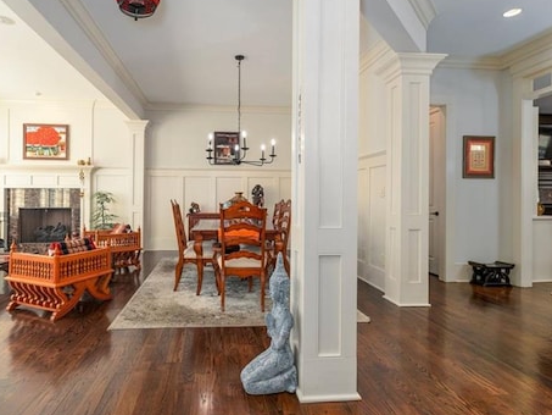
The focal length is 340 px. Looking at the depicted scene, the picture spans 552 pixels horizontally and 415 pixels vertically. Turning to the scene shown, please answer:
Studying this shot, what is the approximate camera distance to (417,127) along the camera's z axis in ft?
12.3

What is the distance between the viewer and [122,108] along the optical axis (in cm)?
538

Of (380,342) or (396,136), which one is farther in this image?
(396,136)

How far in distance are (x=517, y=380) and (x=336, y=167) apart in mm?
1694

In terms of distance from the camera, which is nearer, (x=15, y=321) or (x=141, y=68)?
(x=15, y=321)

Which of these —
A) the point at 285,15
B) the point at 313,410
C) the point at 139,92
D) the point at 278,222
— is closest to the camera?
the point at 313,410

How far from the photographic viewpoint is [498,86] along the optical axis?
4847mm

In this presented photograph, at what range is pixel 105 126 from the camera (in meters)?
6.50

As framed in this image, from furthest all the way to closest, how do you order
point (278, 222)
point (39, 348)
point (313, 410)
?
point (278, 222), point (39, 348), point (313, 410)

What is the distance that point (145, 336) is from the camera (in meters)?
2.59

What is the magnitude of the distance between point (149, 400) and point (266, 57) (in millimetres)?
4023

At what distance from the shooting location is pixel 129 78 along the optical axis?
501 centimetres

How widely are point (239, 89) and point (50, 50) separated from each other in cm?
281

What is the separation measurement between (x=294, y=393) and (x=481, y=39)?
14.2ft

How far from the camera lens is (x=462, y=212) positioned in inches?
188

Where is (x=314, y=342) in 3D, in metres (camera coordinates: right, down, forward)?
(0.20, 0.73, 1.90)

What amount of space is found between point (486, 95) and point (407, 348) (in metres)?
3.80

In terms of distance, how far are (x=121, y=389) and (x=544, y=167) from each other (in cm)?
863

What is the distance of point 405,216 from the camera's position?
3729 mm

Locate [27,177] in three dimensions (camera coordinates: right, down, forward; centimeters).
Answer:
(-483, -58, 615)

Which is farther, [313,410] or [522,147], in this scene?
[522,147]

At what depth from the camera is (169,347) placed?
95.5 inches

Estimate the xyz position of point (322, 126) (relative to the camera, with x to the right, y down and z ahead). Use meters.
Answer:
(0.24, -0.44, 1.89)
